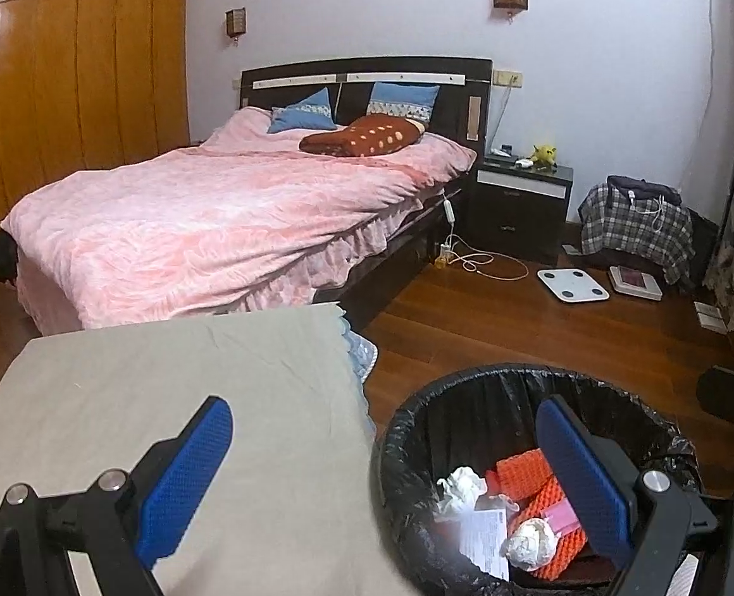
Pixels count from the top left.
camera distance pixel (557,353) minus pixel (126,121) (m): -1.414
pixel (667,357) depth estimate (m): 1.183
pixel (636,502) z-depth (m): 0.059
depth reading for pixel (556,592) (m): 0.192
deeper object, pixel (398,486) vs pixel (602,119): pixel (602,119)
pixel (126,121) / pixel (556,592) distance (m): 3.776
